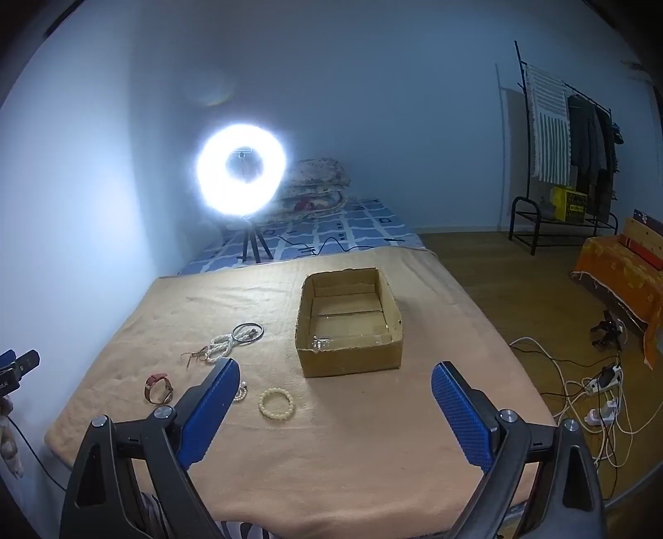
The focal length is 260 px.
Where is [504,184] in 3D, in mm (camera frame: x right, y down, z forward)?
(1493, -902, 1708)

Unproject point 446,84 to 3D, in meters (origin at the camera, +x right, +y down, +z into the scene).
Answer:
(0.865, -1.544, 1.323)

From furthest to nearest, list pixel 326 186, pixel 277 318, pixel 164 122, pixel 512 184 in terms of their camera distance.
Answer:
pixel 512 184 > pixel 326 186 > pixel 164 122 > pixel 277 318

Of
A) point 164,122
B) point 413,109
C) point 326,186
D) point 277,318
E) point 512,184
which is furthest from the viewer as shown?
point 512,184

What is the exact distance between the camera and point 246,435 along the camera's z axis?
12.30 inches

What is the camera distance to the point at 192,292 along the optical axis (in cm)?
72.0

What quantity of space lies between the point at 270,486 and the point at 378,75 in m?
2.104

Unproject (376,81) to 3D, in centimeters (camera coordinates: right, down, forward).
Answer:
(31.3, -147.0, 134.5)

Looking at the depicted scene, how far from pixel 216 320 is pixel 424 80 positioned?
2020 mm

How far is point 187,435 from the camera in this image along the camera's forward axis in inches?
2.39

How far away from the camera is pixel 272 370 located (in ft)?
1.395

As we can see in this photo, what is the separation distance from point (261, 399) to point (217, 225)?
1246 mm

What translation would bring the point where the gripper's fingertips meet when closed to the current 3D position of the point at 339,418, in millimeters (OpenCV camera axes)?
(8, 149, 201)

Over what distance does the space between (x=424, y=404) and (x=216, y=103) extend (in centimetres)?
185.3

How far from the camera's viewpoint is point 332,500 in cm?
22.4

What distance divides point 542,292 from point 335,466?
140.4cm

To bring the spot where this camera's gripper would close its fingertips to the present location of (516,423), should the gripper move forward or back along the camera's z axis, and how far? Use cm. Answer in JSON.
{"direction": "back", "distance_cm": 7.0}

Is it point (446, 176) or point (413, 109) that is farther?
point (446, 176)

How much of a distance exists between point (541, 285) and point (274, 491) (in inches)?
61.99

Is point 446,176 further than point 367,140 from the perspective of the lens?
Yes

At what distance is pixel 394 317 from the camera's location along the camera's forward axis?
450mm

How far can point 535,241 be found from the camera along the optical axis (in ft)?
4.506

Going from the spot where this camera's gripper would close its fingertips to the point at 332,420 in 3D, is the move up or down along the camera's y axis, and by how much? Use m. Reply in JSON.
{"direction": "down", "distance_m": 0.150}

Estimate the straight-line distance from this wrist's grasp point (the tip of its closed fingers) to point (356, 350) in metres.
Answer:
0.244

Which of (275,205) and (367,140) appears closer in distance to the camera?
(275,205)

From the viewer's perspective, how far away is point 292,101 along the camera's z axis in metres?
1.412

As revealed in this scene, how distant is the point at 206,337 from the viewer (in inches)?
20.53
